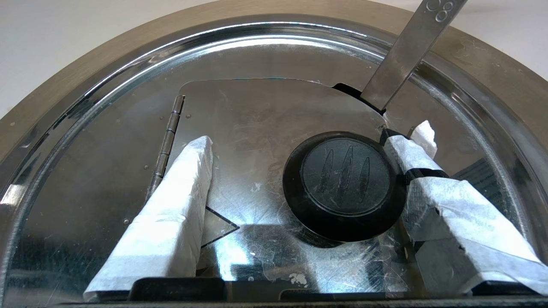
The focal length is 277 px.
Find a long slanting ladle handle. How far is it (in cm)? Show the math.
Position in the image: (406, 47)
Endpoints: (398, 37), (424, 56)
Span in the image = √((424 − 398)² + (56 − 37)²) = 32 px
True span ≈ 1.4 cm
Depth = focal length × true span / span in the image = 277 × 1.4 / 32 = 12.1 cm
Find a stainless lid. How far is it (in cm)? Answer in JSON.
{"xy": [266, 111], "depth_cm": 13.4}
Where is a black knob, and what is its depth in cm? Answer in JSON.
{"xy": [345, 180], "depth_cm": 9.3}
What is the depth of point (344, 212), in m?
0.088
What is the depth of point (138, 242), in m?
0.072
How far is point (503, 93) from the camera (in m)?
0.131
